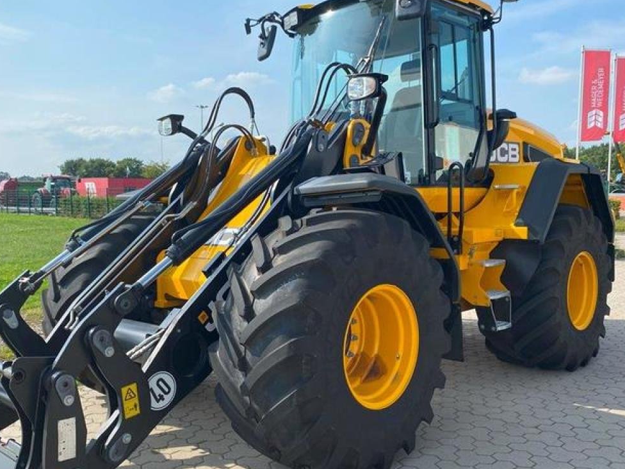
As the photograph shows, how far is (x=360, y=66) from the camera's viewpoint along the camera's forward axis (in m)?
4.94

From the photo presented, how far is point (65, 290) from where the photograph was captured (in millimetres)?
4643

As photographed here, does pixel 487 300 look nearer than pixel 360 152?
No

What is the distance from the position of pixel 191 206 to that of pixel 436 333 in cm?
185

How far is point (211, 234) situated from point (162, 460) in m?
1.38

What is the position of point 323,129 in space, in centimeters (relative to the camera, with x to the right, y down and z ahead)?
(7, -69, 455)

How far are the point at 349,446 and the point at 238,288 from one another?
99cm

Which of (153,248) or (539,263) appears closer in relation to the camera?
(153,248)

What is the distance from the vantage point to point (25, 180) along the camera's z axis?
68708 mm

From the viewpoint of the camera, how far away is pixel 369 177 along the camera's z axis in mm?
3679

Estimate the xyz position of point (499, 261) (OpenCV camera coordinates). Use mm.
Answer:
(1500, 220, 5569)

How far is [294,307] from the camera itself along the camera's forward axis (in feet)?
10.6

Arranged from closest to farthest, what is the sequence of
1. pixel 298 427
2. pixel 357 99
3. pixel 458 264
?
pixel 298 427 < pixel 357 99 < pixel 458 264

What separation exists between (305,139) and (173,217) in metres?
1.03

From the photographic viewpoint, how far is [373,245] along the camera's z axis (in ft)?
11.9

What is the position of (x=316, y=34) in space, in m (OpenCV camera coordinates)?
(0.03, -1.54, 5.33)

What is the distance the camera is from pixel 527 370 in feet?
20.3

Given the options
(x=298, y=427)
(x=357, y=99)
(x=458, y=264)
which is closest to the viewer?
(x=298, y=427)

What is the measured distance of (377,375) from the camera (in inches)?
157

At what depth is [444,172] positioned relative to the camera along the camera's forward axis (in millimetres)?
5205

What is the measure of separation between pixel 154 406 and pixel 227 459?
84cm

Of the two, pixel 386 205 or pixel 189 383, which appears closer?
pixel 189 383

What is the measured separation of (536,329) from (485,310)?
1.77 ft
